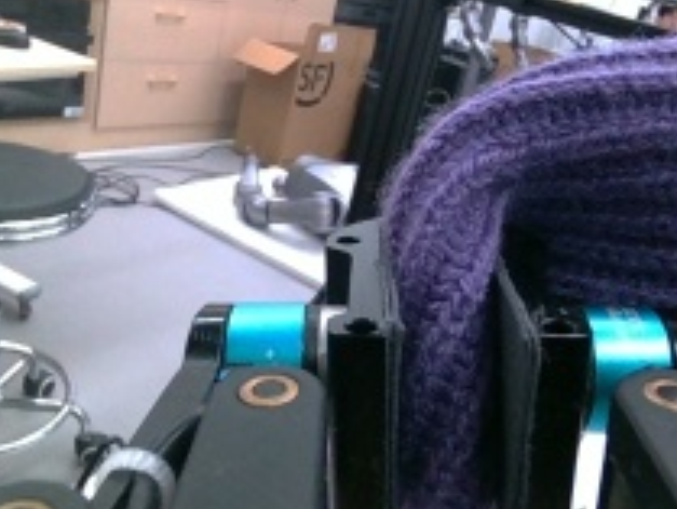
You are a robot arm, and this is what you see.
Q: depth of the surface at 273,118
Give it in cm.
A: Approximately 314.4 cm.
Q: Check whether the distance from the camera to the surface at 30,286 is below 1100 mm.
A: Nope.
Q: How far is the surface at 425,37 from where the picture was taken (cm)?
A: Approximately 142.7 cm.
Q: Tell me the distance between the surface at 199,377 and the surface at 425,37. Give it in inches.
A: Approximately 56.4 in.
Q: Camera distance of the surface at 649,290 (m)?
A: Approximately 0.091 m.
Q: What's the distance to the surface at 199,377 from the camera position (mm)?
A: Approximately 85 mm.
